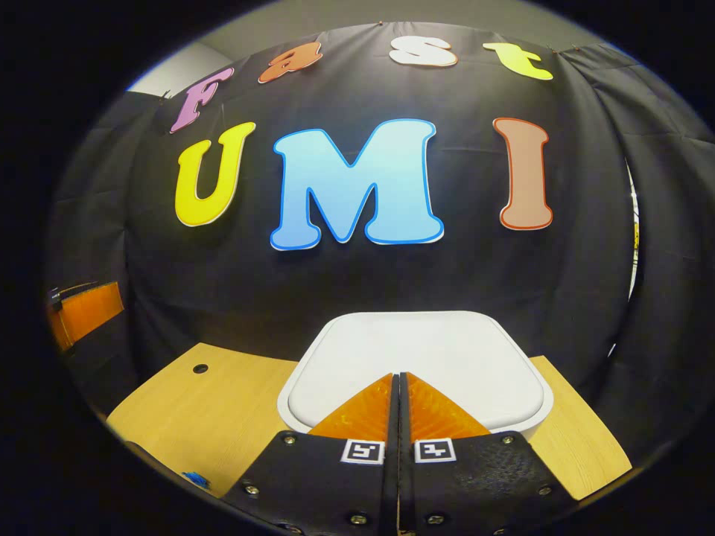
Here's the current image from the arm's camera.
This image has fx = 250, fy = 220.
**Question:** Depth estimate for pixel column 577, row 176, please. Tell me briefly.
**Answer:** The scene depth at pixel column 577, row 176 is 0.338 metres.

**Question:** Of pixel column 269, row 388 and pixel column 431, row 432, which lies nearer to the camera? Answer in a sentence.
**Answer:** The nearer to the camera, of pixel column 269, row 388 and pixel column 431, row 432, is pixel column 431, row 432.

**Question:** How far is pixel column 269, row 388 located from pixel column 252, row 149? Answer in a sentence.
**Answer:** The real-world distance between pixel column 269, row 388 and pixel column 252, row 149 is approximately 0.655 metres.

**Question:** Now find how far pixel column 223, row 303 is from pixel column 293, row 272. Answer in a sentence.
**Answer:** The direct distance between pixel column 293, row 272 and pixel column 223, row 303 works out to 0.265 metres.

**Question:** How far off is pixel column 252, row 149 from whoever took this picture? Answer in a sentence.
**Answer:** From where the picture was taken, pixel column 252, row 149 is about 0.468 metres away.

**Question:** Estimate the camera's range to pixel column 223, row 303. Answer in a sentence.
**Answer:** Pixel column 223, row 303 lies at roughly 0.580 metres from the camera.

